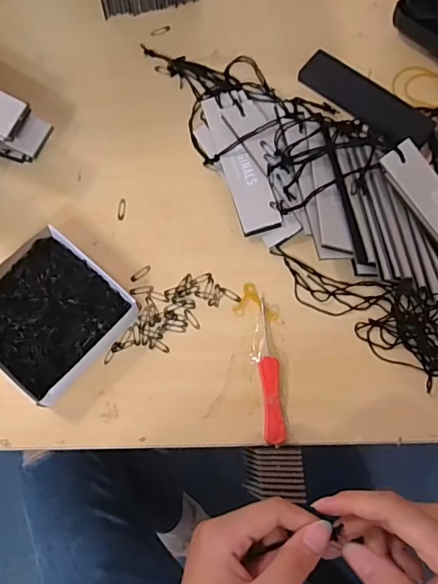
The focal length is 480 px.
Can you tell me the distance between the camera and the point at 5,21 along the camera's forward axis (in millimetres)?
470

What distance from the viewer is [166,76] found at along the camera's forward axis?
453 mm

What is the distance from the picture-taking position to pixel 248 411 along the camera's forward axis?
0.357 m

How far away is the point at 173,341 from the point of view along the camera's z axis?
0.373 meters

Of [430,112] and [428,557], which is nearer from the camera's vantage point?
[428,557]

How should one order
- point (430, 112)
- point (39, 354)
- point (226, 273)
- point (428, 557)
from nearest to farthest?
point (428, 557) < point (39, 354) < point (226, 273) < point (430, 112)

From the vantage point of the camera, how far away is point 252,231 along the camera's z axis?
39.6 centimetres

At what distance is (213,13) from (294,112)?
0.470 feet

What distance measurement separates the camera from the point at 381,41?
18.65 inches

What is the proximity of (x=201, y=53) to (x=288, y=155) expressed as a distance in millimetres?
144

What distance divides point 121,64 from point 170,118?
7.5cm

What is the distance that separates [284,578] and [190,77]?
411 mm

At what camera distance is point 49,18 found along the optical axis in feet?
1.556

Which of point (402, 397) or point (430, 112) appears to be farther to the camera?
point (430, 112)

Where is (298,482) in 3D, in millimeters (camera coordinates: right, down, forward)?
(57, 137, 330)

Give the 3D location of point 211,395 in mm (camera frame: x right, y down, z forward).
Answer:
(-6, 81, 361)

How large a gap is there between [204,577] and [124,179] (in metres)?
0.315

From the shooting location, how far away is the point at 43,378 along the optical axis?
344 millimetres

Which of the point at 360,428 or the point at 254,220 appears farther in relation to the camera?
the point at 254,220

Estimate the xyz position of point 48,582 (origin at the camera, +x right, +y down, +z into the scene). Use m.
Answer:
(-0.189, 0.322, 0.490)

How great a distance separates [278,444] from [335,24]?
15.47 inches

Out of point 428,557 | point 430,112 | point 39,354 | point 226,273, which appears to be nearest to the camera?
point 428,557

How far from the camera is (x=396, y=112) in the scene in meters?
0.438
